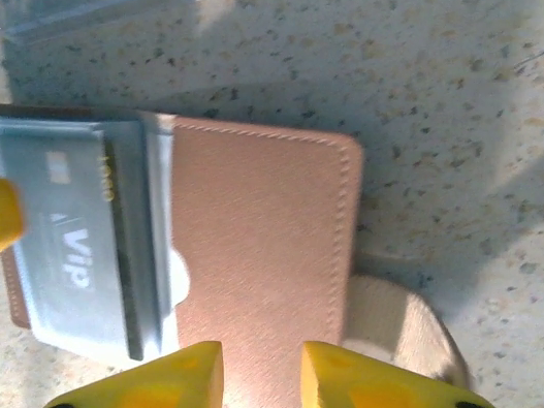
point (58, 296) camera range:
16 cm.
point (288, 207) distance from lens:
11 cm.
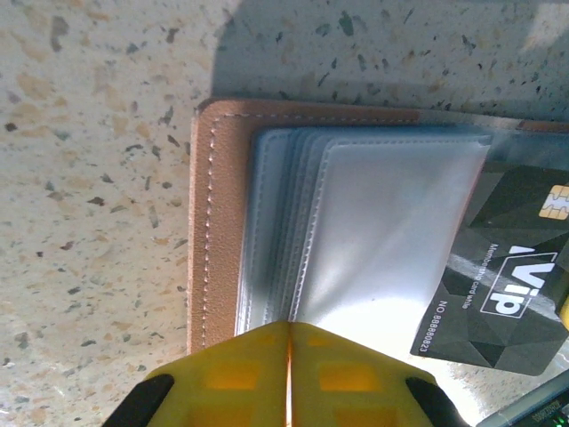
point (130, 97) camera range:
6 cm.
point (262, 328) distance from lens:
8 cm.
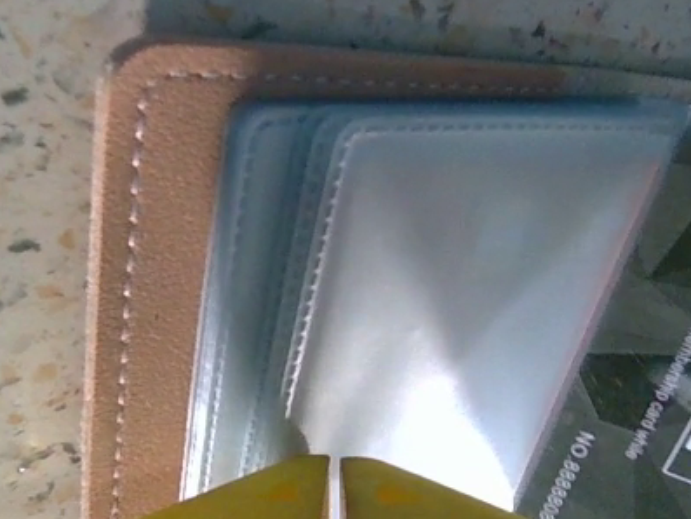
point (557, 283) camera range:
10 cm.
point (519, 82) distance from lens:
9 cm.
